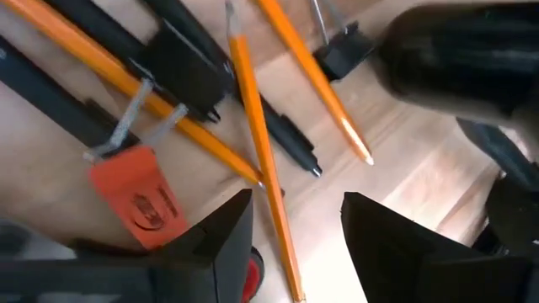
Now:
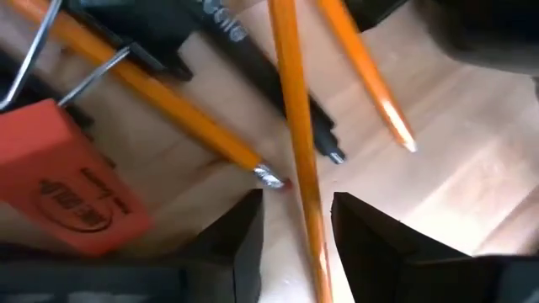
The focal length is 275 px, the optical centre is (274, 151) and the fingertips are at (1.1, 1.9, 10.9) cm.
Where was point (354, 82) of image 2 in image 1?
[327, 116]
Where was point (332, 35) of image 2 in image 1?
[311, 84]
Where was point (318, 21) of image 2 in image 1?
[303, 76]
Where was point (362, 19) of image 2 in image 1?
[331, 74]
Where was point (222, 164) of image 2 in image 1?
[236, 178]
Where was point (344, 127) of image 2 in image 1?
[321, 149]
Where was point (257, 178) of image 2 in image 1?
[259, 188]
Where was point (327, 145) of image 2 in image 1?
[309, 163]
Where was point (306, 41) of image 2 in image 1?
[294, 90]
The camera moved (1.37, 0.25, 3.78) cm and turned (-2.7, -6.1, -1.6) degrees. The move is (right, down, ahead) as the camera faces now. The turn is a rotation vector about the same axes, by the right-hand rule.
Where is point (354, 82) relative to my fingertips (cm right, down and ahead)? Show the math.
Match in image 1: (327, 116)
Lens distortion: small
Corrected for the turn = (327, 116) rotated by (2.7, 6.1, 1.6) degrees = (360, 104)
Parallax in y = 104 − 82 = 22 px
Pixels from centre = 104 − 151 = -47 px
Depth = (focal length × move down − pixels from centre × move ahead) ÷ parallax = (275 × 0.25 − (-47) × 3.78) ÷ 22 = (68.75 − (-177.66)) ÷ 22 = 246.41 ÷ 22 = 11.2 cm
Right of the camera = (x − centre x) × depth ÷ focal length = (354 − 274) × 11.2 ÷ 275 = 3.3 cm
Down from the camera = (y − centre y) × depth ÷ focal length = (82 − 151) × 11.2 ÷ 275 = -2.8 cm
From the fingertips = (right, down, depth) − fingertips = (3.3, -2.8, 11.2) − (1.1, 1.9, 10.9) = (2.2, -4.7, 0.3) cm
Between the fingers? no
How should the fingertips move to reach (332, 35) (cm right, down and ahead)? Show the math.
Match in image 1: (311, 84)
Lens distortion: small
Corrected for the turn = (311, 84) rotated by (2.7, 6.1, 1.6) degrees = (344, 70)
Parallax in y = 70 − 35 = 35 px
Pixels from centre = 70 − 151 = -81 px
Depth = (focal length × move down − pixels from centre × move ahead) ÷ parallax = (275 × 0.25 − (-81) × 3.78) ÷ 35 = (68.75 − (-306.18)) ÷ 35 = 374.93 ÷ 35 = 10.7 cm
Right of the camera = (x − centre x) × depth ÷ focal length = (332 − 274) × 10.7 ÷ 275 = 2.3 cm
Down from the camera = (y − centre y) × depth ÷ focal length = (35 − 151) × 10.7 ÷ 275 = -4.5 cm
From the fingertips = (right, down, depth) − fingertips = (2.3, -4.5, 10.7) − (1.1, 1.9, 10.9) = (1.2, -6.4, -0.2) cm
Between the fingers? no
